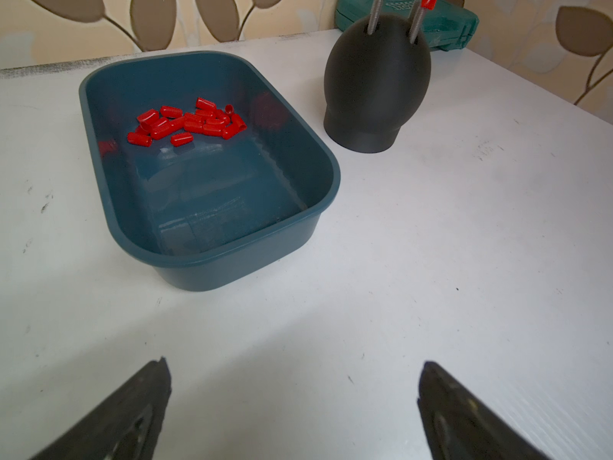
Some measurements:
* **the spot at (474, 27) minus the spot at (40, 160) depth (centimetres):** 29.5
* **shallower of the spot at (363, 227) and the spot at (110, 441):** spot at (110, 441)
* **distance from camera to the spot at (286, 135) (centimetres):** 25.3
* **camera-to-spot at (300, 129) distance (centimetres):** 23.1
